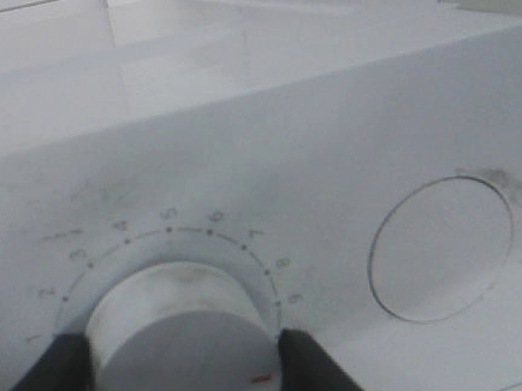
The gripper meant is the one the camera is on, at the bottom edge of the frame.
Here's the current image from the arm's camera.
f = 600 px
<question>How would the gripper need to translate, in its own coordinates, for its tips to touch the round flush button?
A) right 2 inches / up 1 inch / forward 1 inch
B) left 2 inches / up 1 inch / forward 1 inch</question>
<answer>A</answer>
